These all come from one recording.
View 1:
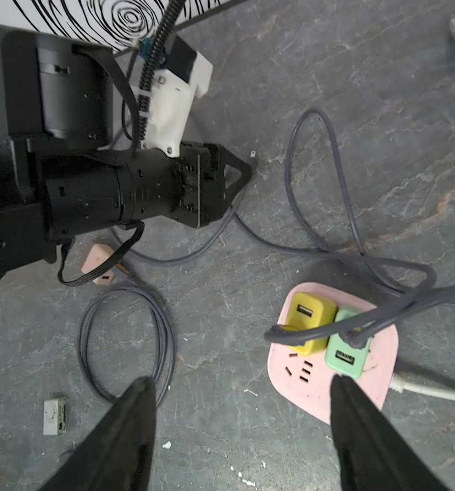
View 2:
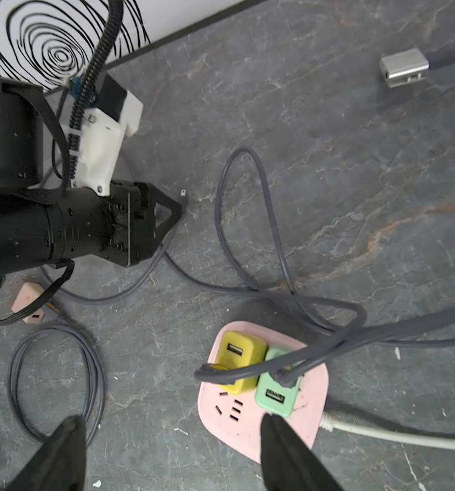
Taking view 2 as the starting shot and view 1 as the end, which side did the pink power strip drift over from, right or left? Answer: left
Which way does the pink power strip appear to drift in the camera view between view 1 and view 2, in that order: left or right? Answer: left
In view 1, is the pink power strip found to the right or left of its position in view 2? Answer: right
